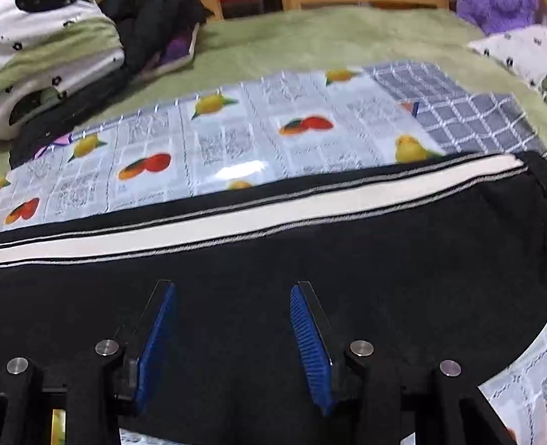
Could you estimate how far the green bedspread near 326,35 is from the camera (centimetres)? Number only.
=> 73.3
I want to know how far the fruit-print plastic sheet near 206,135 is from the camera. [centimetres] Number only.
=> 46.1
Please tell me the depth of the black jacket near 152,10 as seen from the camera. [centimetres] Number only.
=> 58.8
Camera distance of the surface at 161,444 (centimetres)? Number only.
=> 19.6
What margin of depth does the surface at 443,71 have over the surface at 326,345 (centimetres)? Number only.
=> 47.4
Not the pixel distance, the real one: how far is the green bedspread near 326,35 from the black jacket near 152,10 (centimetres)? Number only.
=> 46.8
